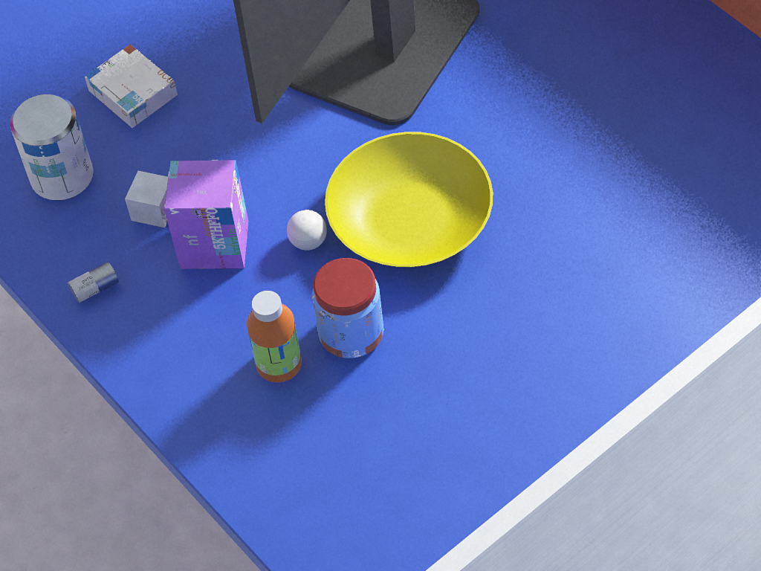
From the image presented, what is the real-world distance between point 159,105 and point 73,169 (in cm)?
15.5

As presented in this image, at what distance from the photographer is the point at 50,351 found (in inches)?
112.65

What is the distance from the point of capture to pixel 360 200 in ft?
6.927

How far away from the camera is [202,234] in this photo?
6.652ft

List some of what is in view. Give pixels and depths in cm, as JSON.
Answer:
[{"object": "can", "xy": [52, 146], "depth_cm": 206.6}, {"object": "jar", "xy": [348, 308], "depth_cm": 192.5}]

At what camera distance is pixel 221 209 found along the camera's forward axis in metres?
1.988

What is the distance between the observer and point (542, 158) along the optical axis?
2.139 m

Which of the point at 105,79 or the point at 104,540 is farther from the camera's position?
the point at 104,540

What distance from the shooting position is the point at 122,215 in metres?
2.132

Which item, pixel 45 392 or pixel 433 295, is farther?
pixel 45 392

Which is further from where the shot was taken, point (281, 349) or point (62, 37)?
point (62, 37)

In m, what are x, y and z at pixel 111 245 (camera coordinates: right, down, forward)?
(-0.304, -0.045, 2.109)

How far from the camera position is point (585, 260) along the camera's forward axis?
6.747 feet

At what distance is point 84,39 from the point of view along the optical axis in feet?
7.506

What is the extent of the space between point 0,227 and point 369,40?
0.492m

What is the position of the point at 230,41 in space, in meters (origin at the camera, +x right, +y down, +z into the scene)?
(-0.183, -0.297, 2.271)

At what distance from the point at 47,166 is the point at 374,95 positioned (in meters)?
0.391

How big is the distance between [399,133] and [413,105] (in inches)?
2.82
